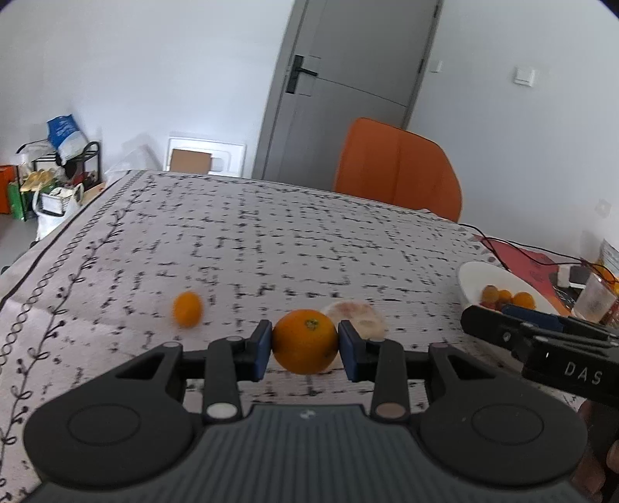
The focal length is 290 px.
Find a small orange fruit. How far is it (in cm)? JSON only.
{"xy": [306, 344], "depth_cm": 12.7}
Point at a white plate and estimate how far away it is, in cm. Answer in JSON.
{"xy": [476, 276], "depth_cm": 33.7}
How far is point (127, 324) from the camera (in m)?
0.181
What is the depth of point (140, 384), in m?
0.062
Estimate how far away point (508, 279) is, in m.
0.348
